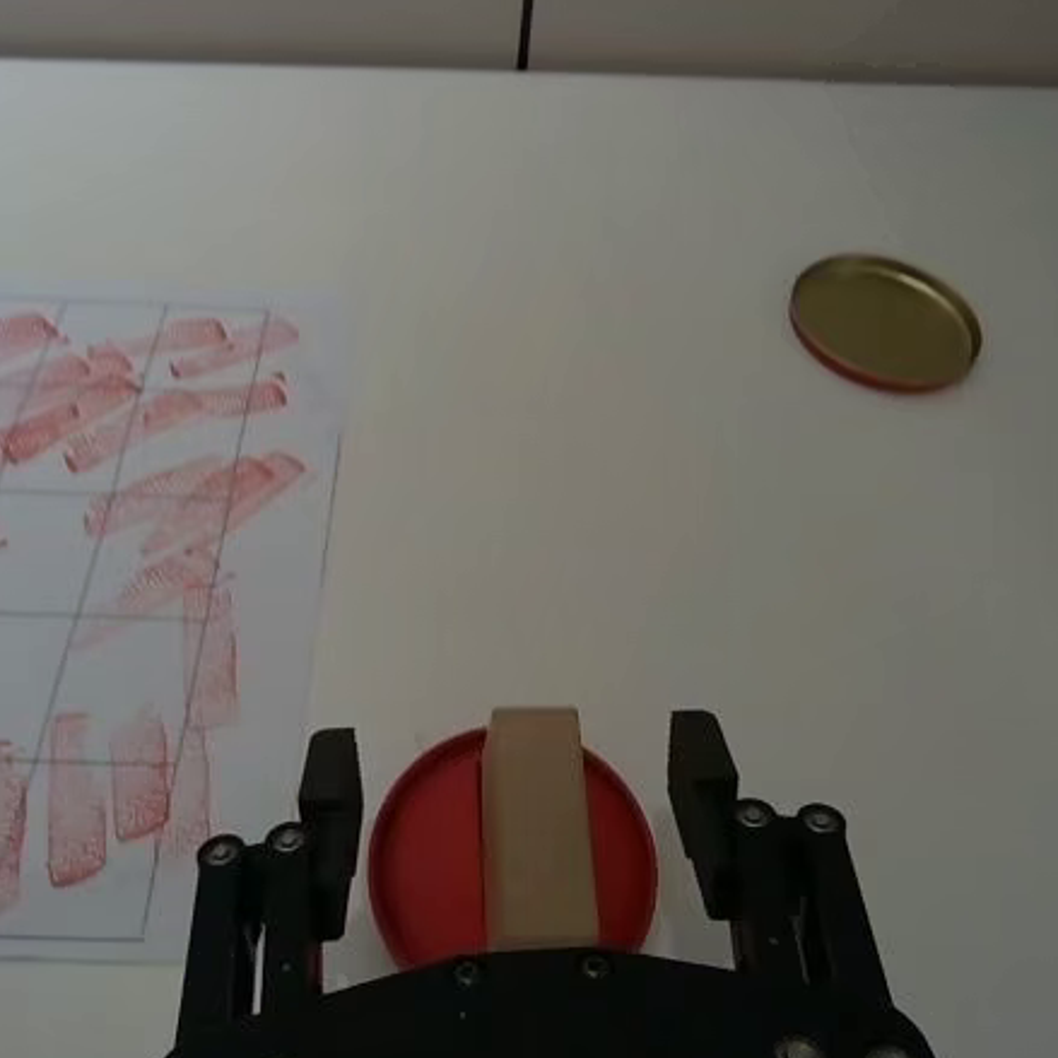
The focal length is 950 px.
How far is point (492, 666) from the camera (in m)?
0.24
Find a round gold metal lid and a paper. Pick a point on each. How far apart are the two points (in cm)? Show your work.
Round gold metal lid: at (873, 319), depth ≈ 33.0 cm
Paper: at (22, 521), depth ≈ 25.8 cm
Difference in the image plane ≈ 27.1 cm
Depth difference = 33.0 - 25.8 = 7.2 cm
Straight-line distance = √(difference in the image plane² + depth difference²) = √(27.1² + 7.2²) = 28.0 cm
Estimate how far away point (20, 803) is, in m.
0.21
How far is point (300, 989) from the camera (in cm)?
12.6
